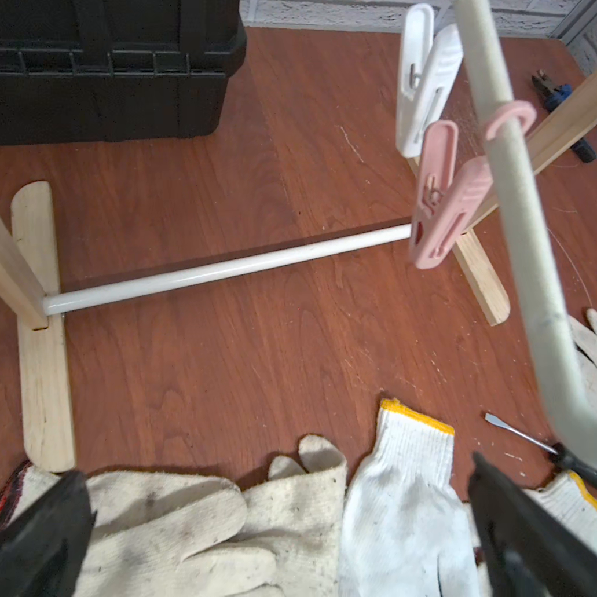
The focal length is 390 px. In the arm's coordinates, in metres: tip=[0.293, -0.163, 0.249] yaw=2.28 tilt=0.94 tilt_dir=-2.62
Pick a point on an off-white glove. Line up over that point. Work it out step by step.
Off-white glove: pixel (295, 506)
Going straight down, the gripper lands at: (206, 469)
Gap right in the image: about 0.066 m
Gap up in the image: about -0.023 m
Image right, in the arm's axes = (cos(yaw), sin(yaw)) = (cos(2.28), sin(2.28)) = (-0.651, 0.759)
Image up, in the arm's axes = (-sin(yaw), cos(yaw)) = (-0.759, -0.651)
Move = gap right * image right + gap up * image up = 0.066 * (-0.651, 0.759) + (-0.023) * (-0.759, -0.651) = (-0.026, 0.065) m
New position = tip + move = (0.293, -0.163) + (-0.026, 0.065) = (0.267, -0.098) m
Distance to move = sqrt((-0.026)^2 + 0.065^2) = 0.070 m
Lined up to begin with (within 0.02 m)? 0.070 >= 0.02, so no
